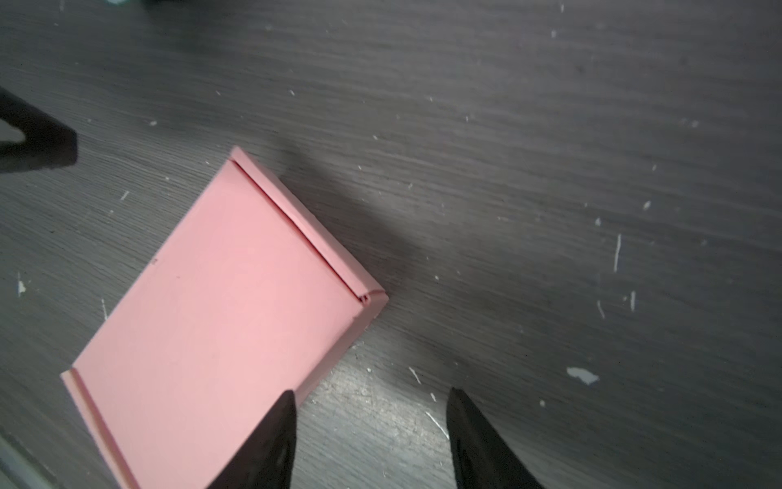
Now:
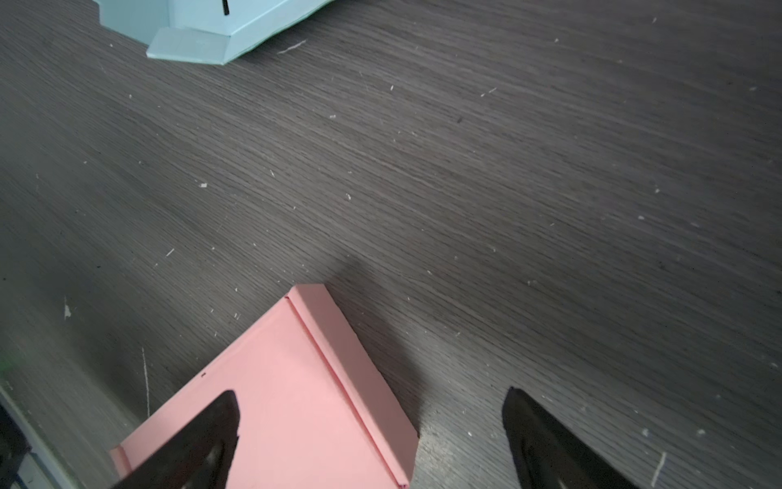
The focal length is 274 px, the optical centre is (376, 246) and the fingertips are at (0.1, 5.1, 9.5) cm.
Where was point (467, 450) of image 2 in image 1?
[437, 294]
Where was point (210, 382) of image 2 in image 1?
[163, 266]
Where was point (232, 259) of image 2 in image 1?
[186, 183]
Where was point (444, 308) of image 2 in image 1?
[393, 166]
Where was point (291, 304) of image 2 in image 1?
[236, 163]
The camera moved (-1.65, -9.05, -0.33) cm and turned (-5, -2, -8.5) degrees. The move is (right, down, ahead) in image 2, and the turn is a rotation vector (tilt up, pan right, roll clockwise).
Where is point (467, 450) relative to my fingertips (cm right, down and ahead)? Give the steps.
Same point in image 1: (437, 294)
Lens distortion: small
With the camera's turn undone = (437, 294) rotated by (5, 2, 8.5) degrees = (440, 279)
Shift in y = 279 - 450 = -171 px
Pixels from centre = 279 - 246 = 33 px
Depth = (focal length * move down - pixels from centre * move ahead) / shift = (274 * (-9.05) - 33 * (-0.33)) / (-171) = (-2479.7 - (-10.89)) / (-171) = -2468.81 / (-171) = 14.4 cm
Right of the camera ≈ 4.8 cm
Down from the camera ≈ 10.0 cm
From the fingertips = (right, down, depth) - fingertips = (4.8, 10.0, 14.4) - (0.1, 5.1, 9.5) = (4.7, 4.9, 4.9) cm
Is that point where the fingertips would close? no
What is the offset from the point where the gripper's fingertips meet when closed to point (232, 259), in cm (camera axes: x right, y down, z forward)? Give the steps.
Same point in image 1: (186, 183)
Lens distortion: small
With the camera's turn undone = (186, 183) rotated by (5, 2, 8.5) degrees = (208, 132)
Shift in y = 132 - 259 = -127 px
Pixels from centre = 132 - 246 = -114 px
Depth = (focal length * move down - pixels from centre * move ahead) / shift = (274 * (-9.05) - (-114) * (-0.33)) / (-127) = (-2479.7 - 37.62) / (-127) = -2517.32 / (-127) = 19.8 cm
Right of the camera = (x - centre x) * depth / focal length = (232 - 376) * 19.8 / 274 = -10.4 cm
Down from the camera = (y - centre y) * depth / focal length = (259 - 246) * 19.8 / 274 = 0.9 cm
From the fingertips = (right, down, depth) - fingertips = (-10.4, 0.9, 19.8) - (0.1, 5.1, 9.5) = (-10.5, -4.2, 10.3) cm
Is that point where the fingertips would close? no
